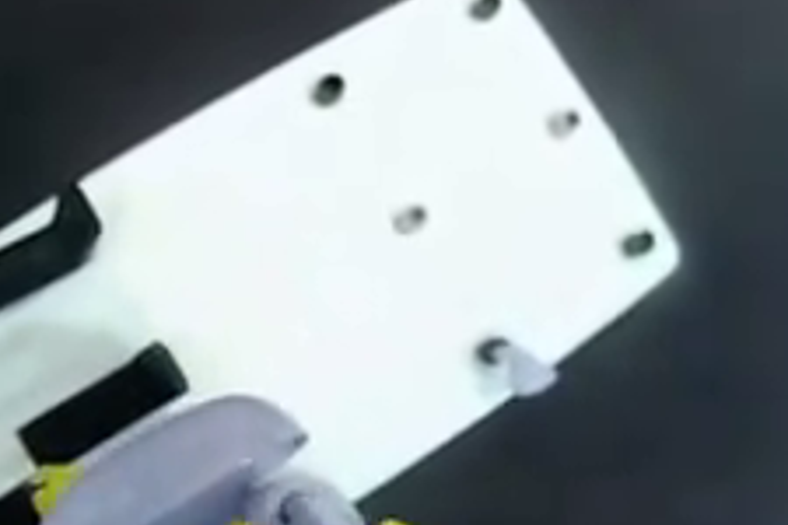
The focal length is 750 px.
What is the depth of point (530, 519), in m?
0.282
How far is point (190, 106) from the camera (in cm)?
28.3
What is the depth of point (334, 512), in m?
0.110
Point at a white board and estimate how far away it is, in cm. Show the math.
Location: (418, 194)
Edge pixels: (182, 120), (390, 477)
Size in pixels = √((390 - 182)² + (477 - 120)²) = 413 px
Physical size ≈ 15.8 cm
Distance = focal length × physical size / size in pixels = 750 × 15.8 / 413 = 28.7 cm
